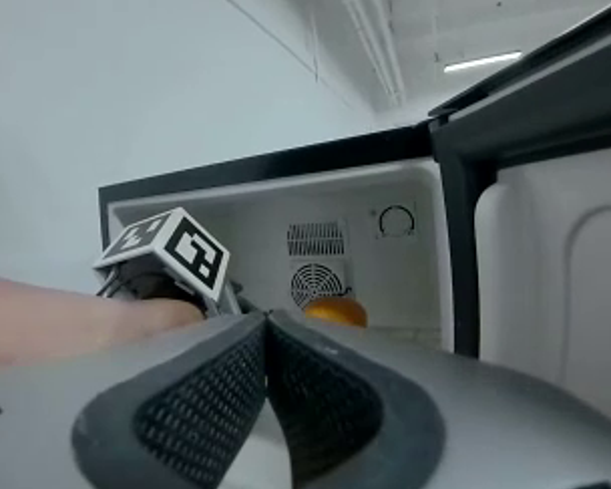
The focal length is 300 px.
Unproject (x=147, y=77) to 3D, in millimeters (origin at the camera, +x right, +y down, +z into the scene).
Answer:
(-432, -436, 669)

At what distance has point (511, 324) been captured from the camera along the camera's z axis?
10.8cm

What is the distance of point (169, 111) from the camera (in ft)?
2.491

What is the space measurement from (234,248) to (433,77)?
461.1cm

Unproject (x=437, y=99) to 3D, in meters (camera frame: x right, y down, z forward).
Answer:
(1.995, -2.017, 3.953)

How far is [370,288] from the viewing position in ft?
1.385

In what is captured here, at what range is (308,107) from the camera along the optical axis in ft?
5.853

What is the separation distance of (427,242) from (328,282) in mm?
145

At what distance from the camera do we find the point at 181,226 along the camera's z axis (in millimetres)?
233

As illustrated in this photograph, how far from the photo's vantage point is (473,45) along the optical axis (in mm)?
3404

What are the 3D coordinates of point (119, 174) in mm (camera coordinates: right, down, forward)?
(-437, -147, 624)

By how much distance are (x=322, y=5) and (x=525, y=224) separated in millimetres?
3021

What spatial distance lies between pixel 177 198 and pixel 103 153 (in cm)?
47.7

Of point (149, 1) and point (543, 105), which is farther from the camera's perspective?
point (149, 1)

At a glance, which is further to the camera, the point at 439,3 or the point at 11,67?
the point at 439,3

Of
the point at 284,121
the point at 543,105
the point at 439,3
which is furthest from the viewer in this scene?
the point at 439,3

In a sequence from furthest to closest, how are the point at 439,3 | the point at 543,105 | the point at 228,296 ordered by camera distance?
the point at 439,3, the point at 228,296, the point at 543,105

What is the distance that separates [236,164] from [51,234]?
19.88 inches

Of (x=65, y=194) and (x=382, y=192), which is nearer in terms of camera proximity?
(x=382, y=192)

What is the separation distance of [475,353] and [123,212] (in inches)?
14.05

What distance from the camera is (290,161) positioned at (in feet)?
0.706

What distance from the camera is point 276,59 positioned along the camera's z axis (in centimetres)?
139.5

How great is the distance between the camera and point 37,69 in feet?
1.313
